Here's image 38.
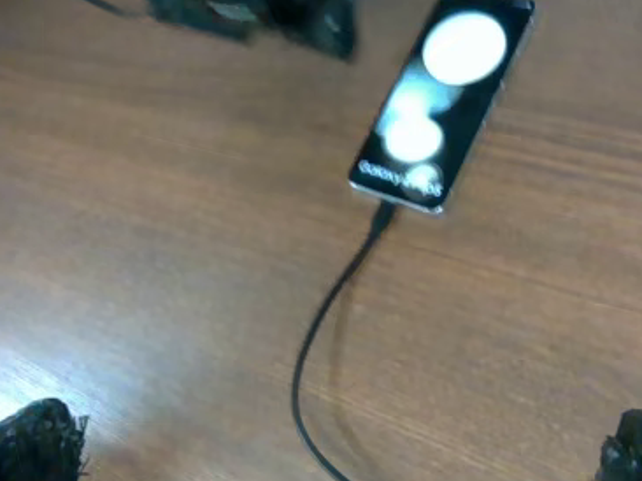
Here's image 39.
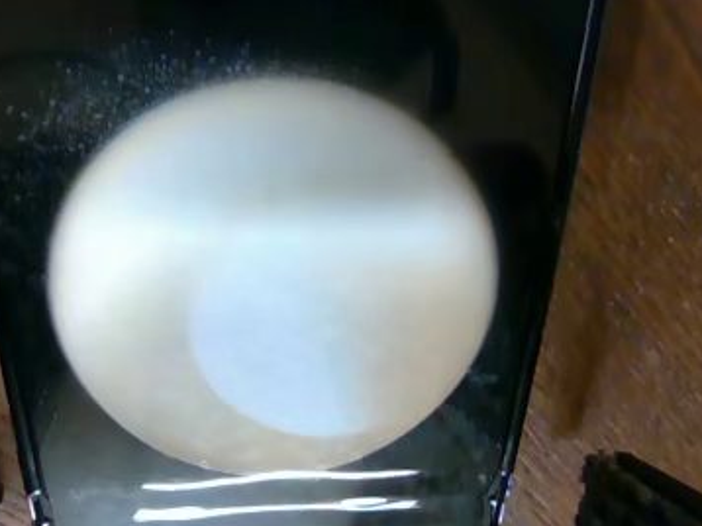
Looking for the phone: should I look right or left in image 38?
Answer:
right
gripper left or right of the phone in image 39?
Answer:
right
